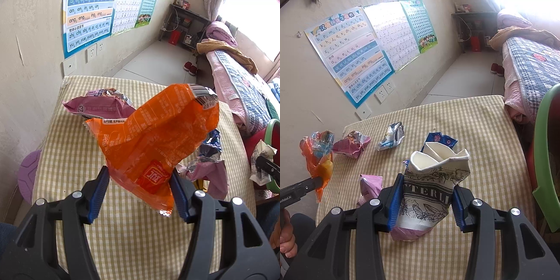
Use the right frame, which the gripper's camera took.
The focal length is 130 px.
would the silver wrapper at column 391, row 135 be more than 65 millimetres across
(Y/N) N
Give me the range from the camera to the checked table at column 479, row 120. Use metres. 0.291 metres
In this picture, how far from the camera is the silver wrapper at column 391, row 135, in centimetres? 29.9 centimetres
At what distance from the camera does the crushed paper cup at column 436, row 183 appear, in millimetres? 96 millimetres
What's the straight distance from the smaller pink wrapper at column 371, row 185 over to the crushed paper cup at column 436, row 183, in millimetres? 113 millimetres
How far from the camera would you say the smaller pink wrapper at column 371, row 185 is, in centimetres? 16.8 centimetres
